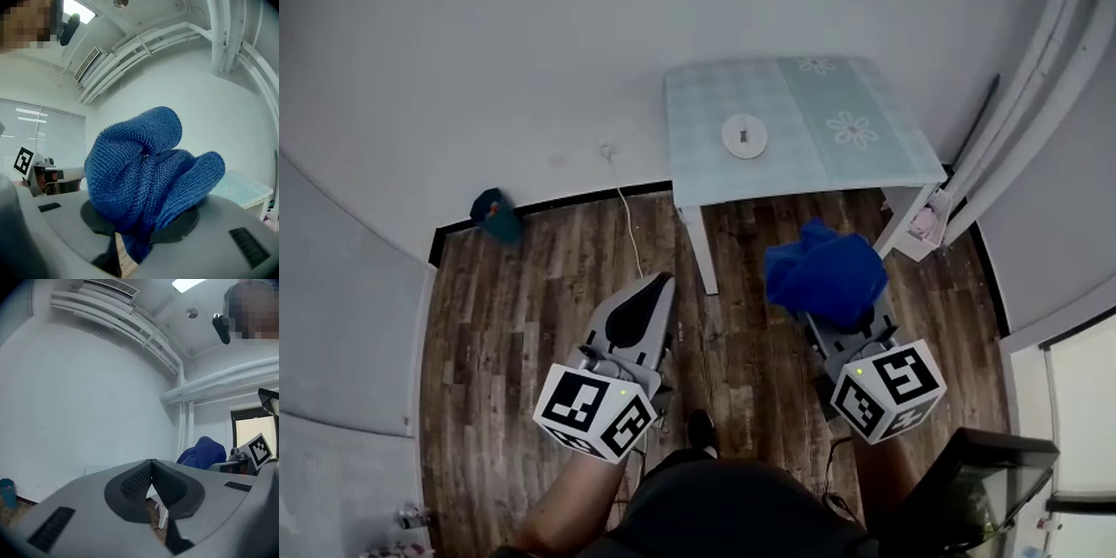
What depth does the camera see point (135, 346) at? No need to be exact.

Around 5 feet

What depth does the camera see point (141, 376) at? No need to be exact.

Around 5 feet

What depth does the camera see point (117, 361) at? No need to be exact.

Around 4 feet

What depth does the camera see point (157, 425) at? No need to be exact.

Around 5 feet

What depth does the camera see point (198, 414) at? No need to be exact.

Around 4 feet

What depth does the camera see point (133, 427) at? No need to be exact.

Around 4 feet

Please compute the straight-line distance between point (141, 376) and the cloth at pixel (204, 452). No need to be exact.

Around 5 feet

Give me the depth of point (211, 424). No need to be exact.

Around 4 feet

